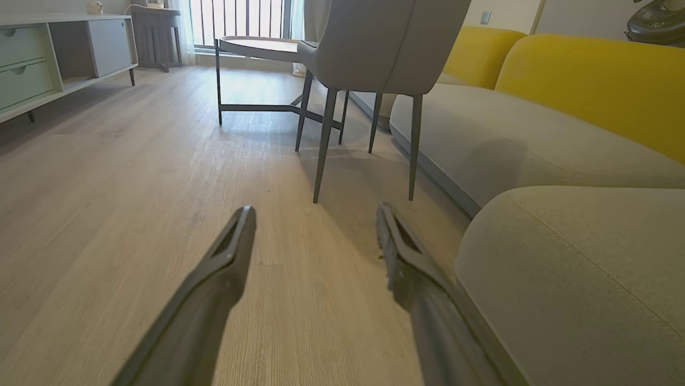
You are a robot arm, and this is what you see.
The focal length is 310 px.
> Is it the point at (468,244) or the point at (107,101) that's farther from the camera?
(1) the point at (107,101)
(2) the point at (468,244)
(1)
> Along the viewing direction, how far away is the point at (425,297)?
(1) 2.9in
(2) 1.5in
(1)
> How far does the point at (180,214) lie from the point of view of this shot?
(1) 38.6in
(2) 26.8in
(1)
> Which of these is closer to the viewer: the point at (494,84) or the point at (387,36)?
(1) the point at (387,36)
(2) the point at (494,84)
(1)
